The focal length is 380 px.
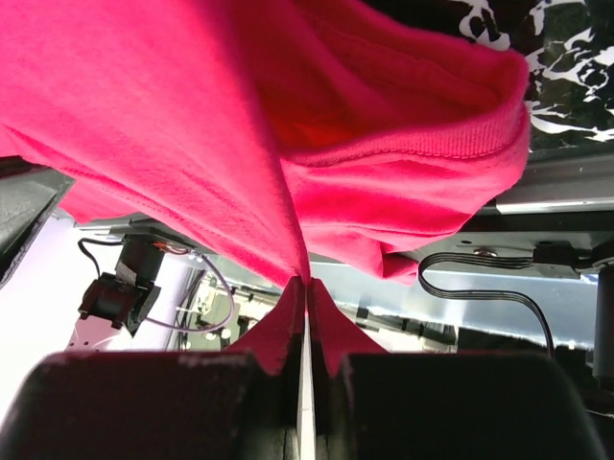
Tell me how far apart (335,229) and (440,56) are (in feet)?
0.447

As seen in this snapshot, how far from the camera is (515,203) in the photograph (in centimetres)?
17.8

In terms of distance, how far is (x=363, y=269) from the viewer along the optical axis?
283 millimetres

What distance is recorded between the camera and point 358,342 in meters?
0.083

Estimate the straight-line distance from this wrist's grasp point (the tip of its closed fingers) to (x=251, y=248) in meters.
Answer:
0.028

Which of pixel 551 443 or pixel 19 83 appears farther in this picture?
pixel 19 83

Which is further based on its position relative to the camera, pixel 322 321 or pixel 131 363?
pixel 322 321

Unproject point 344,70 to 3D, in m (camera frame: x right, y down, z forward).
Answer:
(0.009, -0.045, 0.102)

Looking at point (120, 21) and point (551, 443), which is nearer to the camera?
point (551, 443)

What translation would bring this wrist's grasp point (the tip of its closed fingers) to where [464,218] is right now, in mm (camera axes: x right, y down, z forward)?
(74, -27, 26)

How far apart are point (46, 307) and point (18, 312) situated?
0.046 metres

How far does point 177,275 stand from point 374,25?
3.146 ft

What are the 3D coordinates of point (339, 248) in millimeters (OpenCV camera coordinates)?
(19, 10, 255)

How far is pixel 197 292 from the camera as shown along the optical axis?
3.324ft

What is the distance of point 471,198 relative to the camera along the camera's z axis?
15.3 cm

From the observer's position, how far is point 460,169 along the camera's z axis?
0.108m

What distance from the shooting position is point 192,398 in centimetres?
3.2

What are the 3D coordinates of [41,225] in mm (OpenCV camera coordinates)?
(-143, -4, 197)

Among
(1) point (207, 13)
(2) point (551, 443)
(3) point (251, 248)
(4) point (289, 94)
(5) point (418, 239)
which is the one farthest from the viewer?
(5) point (418, 239)

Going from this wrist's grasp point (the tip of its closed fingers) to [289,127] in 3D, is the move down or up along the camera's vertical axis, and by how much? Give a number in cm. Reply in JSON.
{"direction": "up", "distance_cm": 5.4}

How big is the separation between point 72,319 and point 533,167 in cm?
90.2

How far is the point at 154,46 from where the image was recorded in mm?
101

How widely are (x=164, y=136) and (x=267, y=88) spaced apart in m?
0.046

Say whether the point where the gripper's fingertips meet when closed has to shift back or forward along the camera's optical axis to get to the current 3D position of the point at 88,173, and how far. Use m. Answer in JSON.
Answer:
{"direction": "forward", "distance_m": 0.021}

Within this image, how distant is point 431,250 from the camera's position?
258 millimetres

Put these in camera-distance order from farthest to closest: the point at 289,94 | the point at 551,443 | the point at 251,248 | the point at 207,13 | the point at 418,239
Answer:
the point at 418,239 > the point at 251,248 > the point at 289,94 > the point at 207,13 > the point at 551,443

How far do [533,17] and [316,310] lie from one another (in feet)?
0.292
